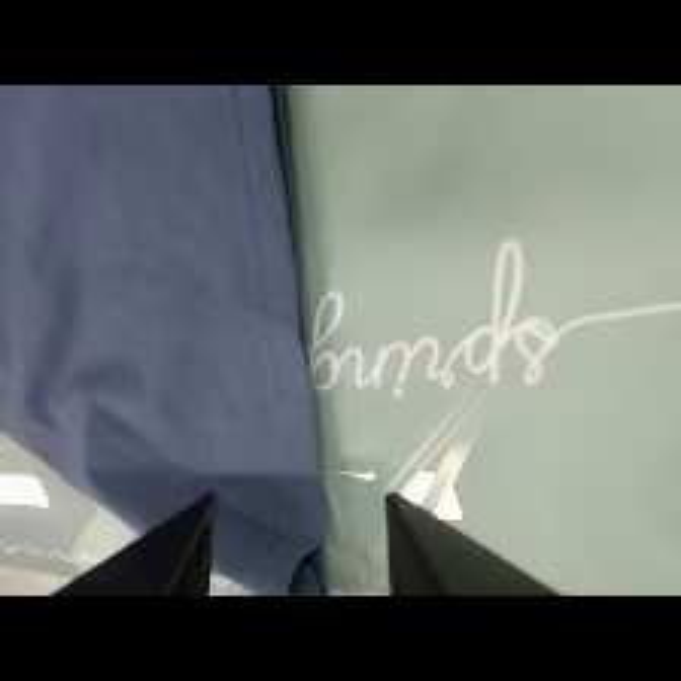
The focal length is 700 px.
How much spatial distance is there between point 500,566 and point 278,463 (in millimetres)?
174

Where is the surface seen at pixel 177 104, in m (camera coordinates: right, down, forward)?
(-0.042, -0.099, 0.251)

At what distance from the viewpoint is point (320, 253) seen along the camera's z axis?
0.813ft

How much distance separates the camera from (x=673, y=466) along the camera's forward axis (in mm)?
213

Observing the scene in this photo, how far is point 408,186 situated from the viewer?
219mm

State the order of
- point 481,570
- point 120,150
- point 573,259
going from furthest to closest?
point 120,150 > point 573,259 > point 481,570

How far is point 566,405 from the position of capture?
8.72 inches

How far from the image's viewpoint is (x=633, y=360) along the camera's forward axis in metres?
0.204

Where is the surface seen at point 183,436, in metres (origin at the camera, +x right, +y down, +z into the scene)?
(-0.053, 0.027, 0.330)

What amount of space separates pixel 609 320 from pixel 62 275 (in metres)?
0.237

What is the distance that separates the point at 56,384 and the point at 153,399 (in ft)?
0.205

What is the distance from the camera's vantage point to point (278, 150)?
23.8cm

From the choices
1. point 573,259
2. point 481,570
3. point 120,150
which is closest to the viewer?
point 481,570

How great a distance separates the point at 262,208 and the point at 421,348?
7.6cm

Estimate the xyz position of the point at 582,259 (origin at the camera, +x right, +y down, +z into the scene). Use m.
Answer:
(0.082, -0.034, 0.200)

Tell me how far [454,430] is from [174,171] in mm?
143

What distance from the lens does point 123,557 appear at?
14.7 centimetres

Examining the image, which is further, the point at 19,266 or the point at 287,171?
the point at 19,266

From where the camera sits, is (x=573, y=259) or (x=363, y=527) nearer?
(x=573, y=259)

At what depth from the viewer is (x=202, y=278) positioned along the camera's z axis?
28.2cm

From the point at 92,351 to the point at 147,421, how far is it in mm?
43

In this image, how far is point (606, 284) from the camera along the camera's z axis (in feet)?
0.653

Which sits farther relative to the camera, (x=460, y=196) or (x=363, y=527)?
(x=363, y=527)
